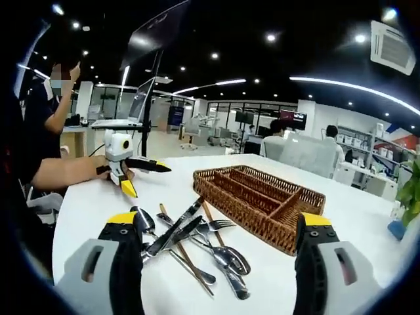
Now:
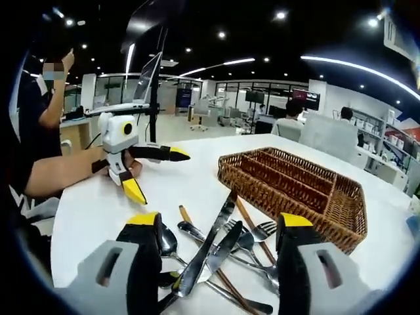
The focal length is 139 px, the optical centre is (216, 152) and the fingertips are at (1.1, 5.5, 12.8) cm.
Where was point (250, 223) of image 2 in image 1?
[210, 219]
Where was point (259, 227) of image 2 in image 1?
[215, 221]
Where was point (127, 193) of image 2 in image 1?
[124, 190]
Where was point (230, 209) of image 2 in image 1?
[196, 207]
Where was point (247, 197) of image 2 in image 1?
[212, 202]
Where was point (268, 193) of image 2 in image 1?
[229, 200]
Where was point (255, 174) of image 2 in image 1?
[224, 186]
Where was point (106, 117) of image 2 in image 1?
[110, 134]
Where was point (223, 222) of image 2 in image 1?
[188, 215]
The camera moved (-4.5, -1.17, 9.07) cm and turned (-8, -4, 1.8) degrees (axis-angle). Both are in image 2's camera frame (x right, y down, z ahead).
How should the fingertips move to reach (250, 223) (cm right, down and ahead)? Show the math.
Same point in image 1: (210, 219)
Lens distortion: too large to triangulate
Depth: about 20.1 cm
Right of the camera: about 5.5 cm
Down from the camera: about 11.6 cm
Offset = (right, down, depth) - fingertips = (5.5, 11.6, 20.1) - (1.1, 5.5, 12.8) = (4.4, 6.1, 7.3) cm
Is that point where the fingertips would close? no
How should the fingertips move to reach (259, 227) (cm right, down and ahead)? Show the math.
Same point in image 1: (215, 221)
Lens distortion: too large to triangulate
Depth: about 18.0 cm
Right of the camera: about 6.4 cm
Down from the camera: about 11.3 cm
Offset = (right, down, depth) - fingertips = (6.4, 11.3, 18.0) - (1.1, 5.5, 12.8) = (5.3, 5.8, 5.2) cm
Is that point where the fingertips would close? no
